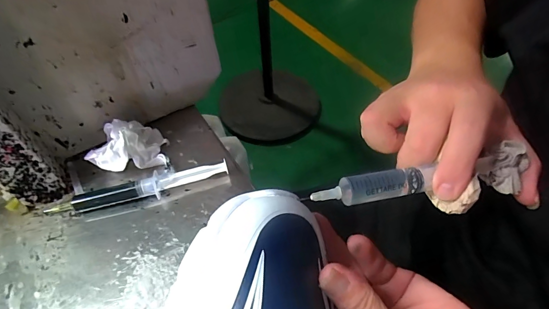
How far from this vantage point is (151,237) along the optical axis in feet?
1.047

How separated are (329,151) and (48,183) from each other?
101.4 centimetres

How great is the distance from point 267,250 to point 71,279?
8.81 inches

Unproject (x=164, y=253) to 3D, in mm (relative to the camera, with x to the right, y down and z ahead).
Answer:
(-97, 88, 308)

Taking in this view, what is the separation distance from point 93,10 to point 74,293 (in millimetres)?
234

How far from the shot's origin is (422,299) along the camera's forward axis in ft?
0.702

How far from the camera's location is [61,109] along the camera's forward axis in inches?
13.12

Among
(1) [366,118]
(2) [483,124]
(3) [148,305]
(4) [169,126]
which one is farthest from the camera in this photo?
(4) [169,126]

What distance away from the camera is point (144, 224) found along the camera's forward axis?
327mm

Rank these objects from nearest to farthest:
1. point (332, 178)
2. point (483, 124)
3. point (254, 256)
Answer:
point (254, 256) < point (483, 124) < point (332, 178)

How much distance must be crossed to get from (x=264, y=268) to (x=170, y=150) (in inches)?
9.99

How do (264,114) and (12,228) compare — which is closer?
(12,228)

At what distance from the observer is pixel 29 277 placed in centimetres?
29.9

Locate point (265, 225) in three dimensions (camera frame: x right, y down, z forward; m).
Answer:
(-0.004, 0.034, 0.167)

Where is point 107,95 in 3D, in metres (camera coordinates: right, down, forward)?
(-0.165, -0.058, 0.350)

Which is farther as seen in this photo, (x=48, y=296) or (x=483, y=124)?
(x=48, y=296)

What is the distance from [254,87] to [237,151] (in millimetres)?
407

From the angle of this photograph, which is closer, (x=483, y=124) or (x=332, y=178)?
(x=483, y=124)

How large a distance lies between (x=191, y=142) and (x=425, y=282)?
0.890ft

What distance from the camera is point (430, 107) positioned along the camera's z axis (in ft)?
0.720

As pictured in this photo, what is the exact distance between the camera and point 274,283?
0.518ft

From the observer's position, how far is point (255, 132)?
126.4cm

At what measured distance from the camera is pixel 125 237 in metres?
0.319
